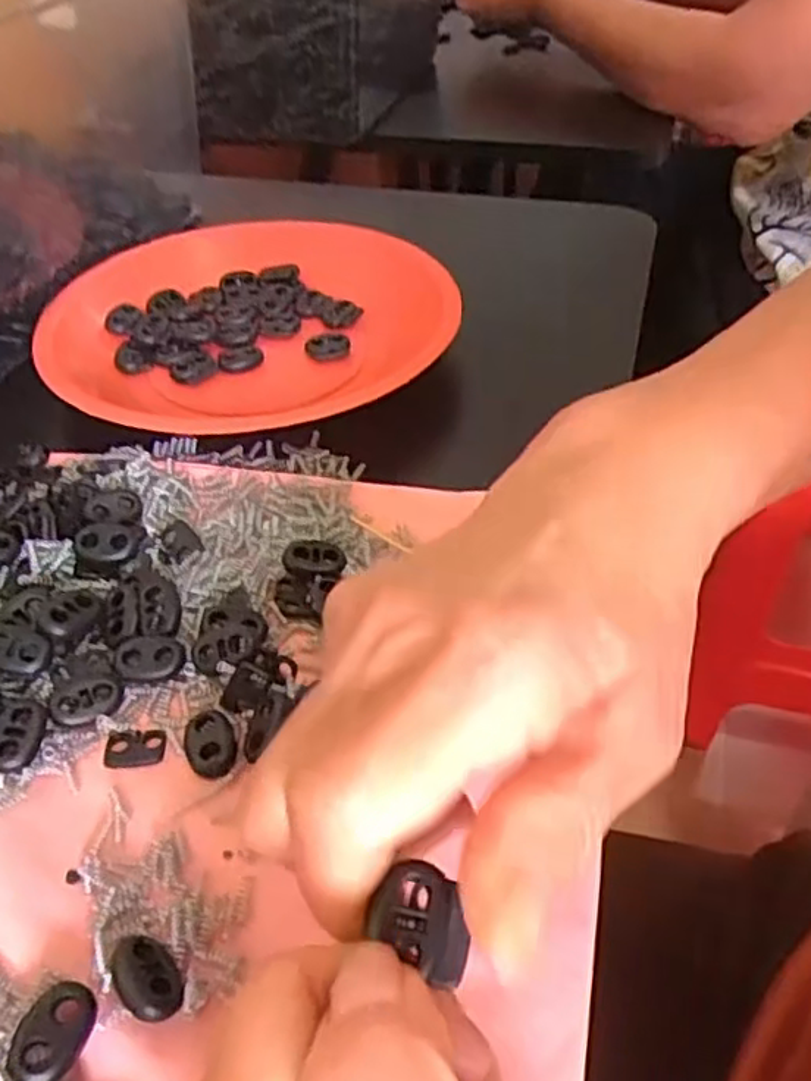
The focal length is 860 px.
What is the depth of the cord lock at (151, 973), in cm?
20.5
